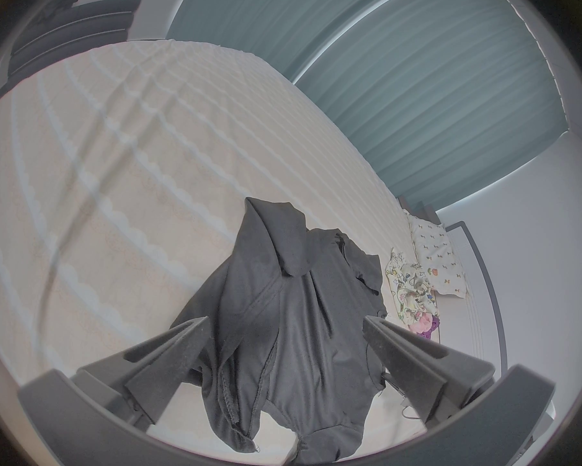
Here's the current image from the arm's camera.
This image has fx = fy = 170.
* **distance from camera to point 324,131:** 702 mm
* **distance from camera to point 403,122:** 1044 mm
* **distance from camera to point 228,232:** 211 mm
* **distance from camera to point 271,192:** 297 mm
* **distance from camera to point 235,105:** 346 mm
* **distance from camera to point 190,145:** 222 mm
